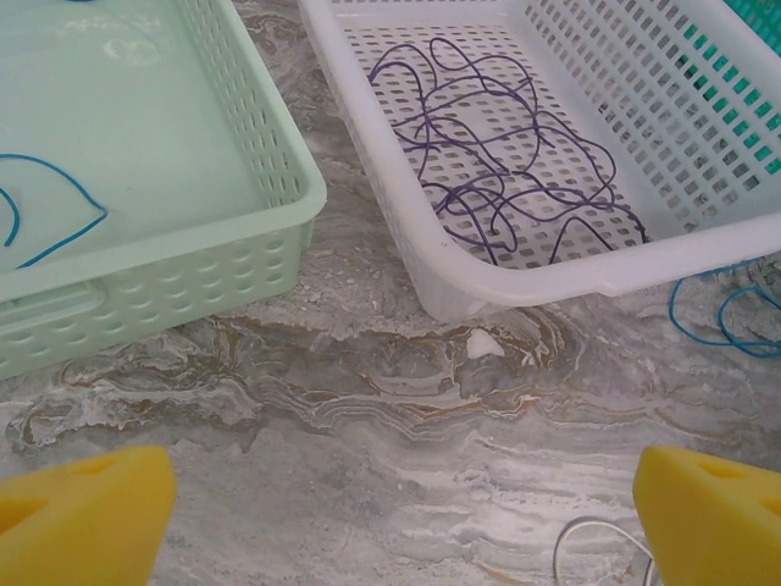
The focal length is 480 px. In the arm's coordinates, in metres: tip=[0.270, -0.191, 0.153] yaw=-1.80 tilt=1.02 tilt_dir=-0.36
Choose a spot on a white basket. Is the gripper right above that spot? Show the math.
White basket: pixel (611, 61)
Spot straight below the gripper: (335, 539)
Gap right in the picture ≈ 0.176 m
Gap up in the picture ≈ 0.318 m
Picture right, in the arm's axes = (cos(yaw), sin(yaw)) = (cos(-1.80), sin(-1.80)) = (-0.227, -0.974)
Picture up, in the arm's axes = (-sin(yaw), cos(yaw)) = (0.974, -0.227)
Move = gap right × picture right + gap up × picture up = 0.176 × (-0.227, -0.974) + 0.318 × (0.974, -0.227) = (0.270, -0.244) m
Target = tip + move = (0.270, -0.191) + (0.270, -0.244) = (0.540, -0.435) m
Length of the move = √(0.270² + (-0.244)²) = 0.364 m
Lined up (within 0.02 m)? 0.364 ≥ 0.02, so no
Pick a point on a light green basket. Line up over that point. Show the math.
Light green basket: pixel (150, 98)
Spot straight below the gripper: (335, 539)
Gap right in the picture ≈ -0.139 m
Gap up in the picture ≈ 0.247 m
Picture right, in the arm's axes = (cos(yaw), sin(yaw)) = (cos(-1.80), sin(-1.80)) = (-0.227, -0.974)
Picture up, in the arm's axes = (-sin(yaw), cos(yaw)) = (0.974, -0.227)
Move = gap right × picture right + gap up × picture up = -0.139 × (-0.227, -0.974) + 0.247 × (0.974, -0.227) = (0.272, 0.079) m
Target = tip + move = (0.270, -0.191) + (0.272, 0.079) = (0.542, -0.112) m
Length of the move = √(0.272² + 0.079²) = 0.283 m
Lined up already (within 0.02 m)? 0.283 ≥ 0.02, so no
